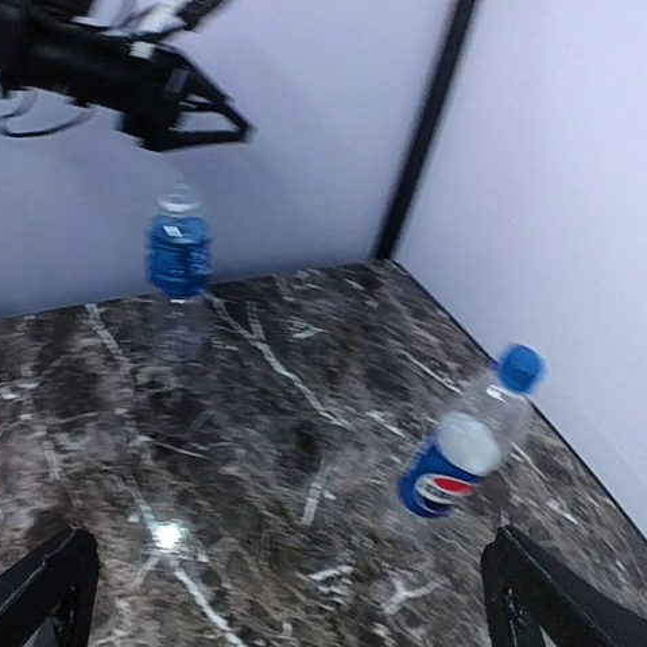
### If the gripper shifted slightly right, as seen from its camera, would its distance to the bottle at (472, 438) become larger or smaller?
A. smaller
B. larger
A.

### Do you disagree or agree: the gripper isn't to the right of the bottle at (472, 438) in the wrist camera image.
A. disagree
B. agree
B.

